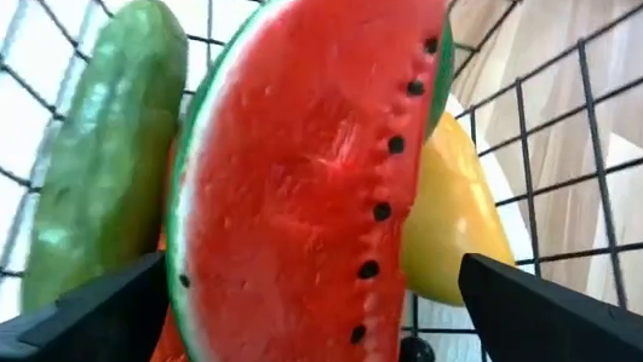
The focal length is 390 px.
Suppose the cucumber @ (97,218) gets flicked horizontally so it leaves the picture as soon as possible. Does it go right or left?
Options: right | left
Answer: left
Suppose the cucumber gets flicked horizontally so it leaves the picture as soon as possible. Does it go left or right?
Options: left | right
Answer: left
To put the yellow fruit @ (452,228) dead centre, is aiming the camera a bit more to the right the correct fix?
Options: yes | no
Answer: yes
